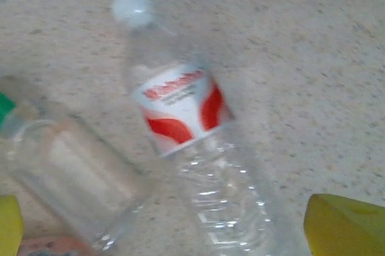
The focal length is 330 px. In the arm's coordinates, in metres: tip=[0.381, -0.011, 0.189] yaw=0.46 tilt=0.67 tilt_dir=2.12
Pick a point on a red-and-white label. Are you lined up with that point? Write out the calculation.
Red-and-white label: pixel (193, 127)
Going straight down, the gripper lands at: (176, 180)
Error right in the image ≈ 0.012 m
Error up in the image ≈ 0.034 m
Image right, in the arm's axes = (cos(yaw), sin(yaw)) = (cos(0.46), sin(0.46)) = (0.896, 0.444)
Image up, in the arm's axes = (-sin(yaw), cos(yaw)) = (-0.444, 0.896)
Move = error right × image right + error up × image up = 0.012 × (0.896, 0.444) + 0.034 × (-0.444, 0.896) = (-0.004, 0.036) m
Target = tip + move = (0.381, -0.011) + (-0.004, 0.036) = (0.377, 0.025) m
Length of the move = √((-0.004)² + 0.036²) = 0.036 m
Lined up (within 0.02 m)? 0.036 ≥ 0.02, so no
